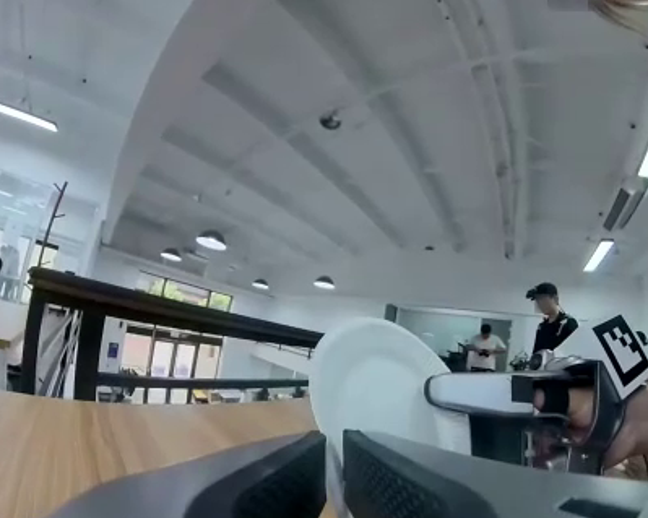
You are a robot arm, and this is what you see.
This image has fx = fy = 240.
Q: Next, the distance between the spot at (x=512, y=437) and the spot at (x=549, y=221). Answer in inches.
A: Around 197.0in, point to point.
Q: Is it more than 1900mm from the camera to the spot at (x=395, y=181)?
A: yes
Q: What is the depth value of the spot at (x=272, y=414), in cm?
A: Roughly 60.4cm from the viewpoint.
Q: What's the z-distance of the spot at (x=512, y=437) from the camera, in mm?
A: The spot at (x=512, y=437) sits about 123mm away.
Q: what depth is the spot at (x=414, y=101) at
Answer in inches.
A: The spot at (x=414, y=101) sits about 102.9in away.
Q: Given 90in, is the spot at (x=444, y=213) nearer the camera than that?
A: no
